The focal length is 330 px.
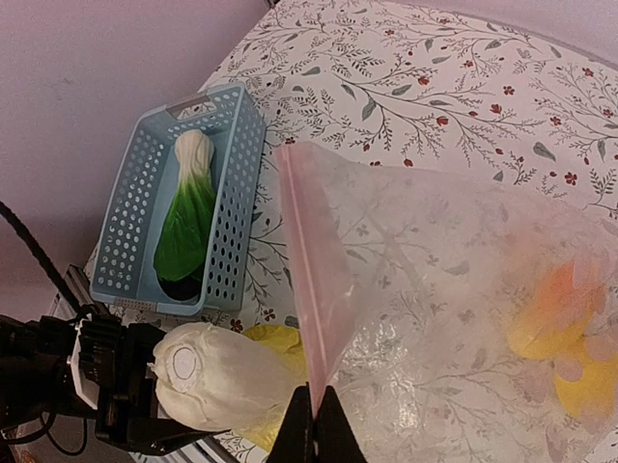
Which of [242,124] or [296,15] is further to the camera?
[296,15]

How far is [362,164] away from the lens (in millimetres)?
385

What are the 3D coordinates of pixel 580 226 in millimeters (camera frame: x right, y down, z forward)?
(289, -4, 269)

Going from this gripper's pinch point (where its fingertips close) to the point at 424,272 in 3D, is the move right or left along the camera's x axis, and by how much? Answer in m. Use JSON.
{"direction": "right", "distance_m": 0.113}

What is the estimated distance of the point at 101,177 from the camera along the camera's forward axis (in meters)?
0.529

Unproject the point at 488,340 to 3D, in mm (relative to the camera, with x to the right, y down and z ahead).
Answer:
(170, 107, 272)

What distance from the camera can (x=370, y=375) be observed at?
0.292 metres

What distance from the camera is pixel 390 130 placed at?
1.276 feet

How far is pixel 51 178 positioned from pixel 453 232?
61.9 centimetres

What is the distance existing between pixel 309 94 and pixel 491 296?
0.364 m

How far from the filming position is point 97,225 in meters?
0.556

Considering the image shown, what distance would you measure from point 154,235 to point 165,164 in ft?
0.420

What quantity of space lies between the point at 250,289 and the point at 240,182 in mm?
128

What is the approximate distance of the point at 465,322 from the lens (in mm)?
287

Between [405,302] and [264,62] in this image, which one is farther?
[264,62]

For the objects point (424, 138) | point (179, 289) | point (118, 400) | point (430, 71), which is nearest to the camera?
point (118, 400)

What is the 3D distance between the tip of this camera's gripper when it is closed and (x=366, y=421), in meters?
0.233

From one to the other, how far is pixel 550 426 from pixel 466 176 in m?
0.282

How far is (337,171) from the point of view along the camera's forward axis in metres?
0.387

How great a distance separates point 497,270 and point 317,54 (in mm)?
419

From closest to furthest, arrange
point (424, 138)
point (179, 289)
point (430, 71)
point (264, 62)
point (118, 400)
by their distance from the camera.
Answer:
point (118, 400) → point (179, 289) → point (424, 138) → point (430, 71) → point (264, 62)

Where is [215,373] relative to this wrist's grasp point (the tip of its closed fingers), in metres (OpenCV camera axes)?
(-0.056, 0.031, 0.080)

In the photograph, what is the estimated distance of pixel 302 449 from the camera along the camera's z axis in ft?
0.199

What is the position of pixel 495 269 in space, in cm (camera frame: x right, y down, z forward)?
(18.5, 4.0, 29.1)

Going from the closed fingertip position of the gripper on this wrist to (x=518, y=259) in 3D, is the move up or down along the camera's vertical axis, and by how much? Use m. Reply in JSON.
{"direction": "up", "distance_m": 0.022}

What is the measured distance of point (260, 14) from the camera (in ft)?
2.125

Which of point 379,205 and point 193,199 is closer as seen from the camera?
point 379,205
